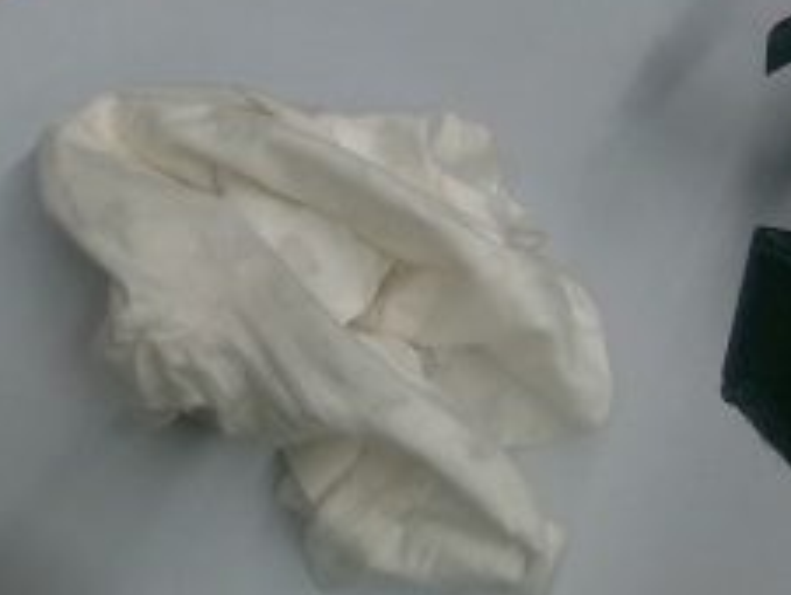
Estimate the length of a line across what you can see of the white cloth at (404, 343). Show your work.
True size ≈ 17.8 cm
Edges: (107, 329), (604, 354)
Size in pixels = √((604 - 107)² + (354 - 329)²) = 498 px
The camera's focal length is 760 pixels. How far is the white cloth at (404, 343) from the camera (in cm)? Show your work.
Distance = focal length · true size / size in pixels = 760 · 17.8 / 498 = 27.2 cm
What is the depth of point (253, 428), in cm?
24.4
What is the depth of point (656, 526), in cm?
30.1
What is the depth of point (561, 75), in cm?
41.7
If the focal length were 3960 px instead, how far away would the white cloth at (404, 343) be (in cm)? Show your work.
Distance = focal length · true size / size in pixels = 3960 · 17.8 / 498 = 141.5 cm
